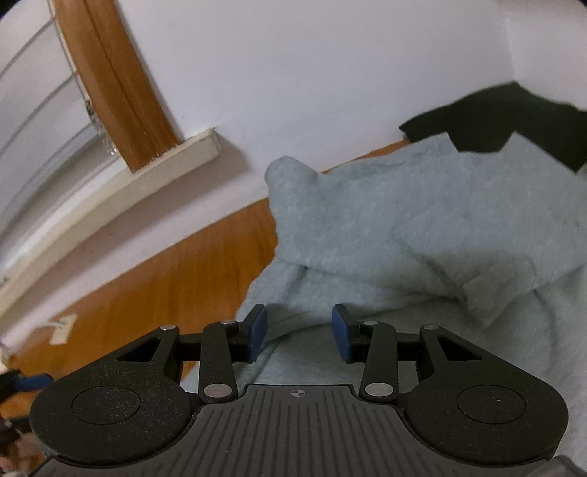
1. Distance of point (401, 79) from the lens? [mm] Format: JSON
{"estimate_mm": 341}
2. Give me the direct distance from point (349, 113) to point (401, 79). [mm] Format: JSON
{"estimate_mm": 110}
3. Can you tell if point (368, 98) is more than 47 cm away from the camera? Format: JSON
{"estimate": false}
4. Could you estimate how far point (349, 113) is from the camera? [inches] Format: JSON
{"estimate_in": 14.1}
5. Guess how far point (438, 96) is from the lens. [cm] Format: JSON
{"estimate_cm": 37.3}
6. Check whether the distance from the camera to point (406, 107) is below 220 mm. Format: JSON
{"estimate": false}
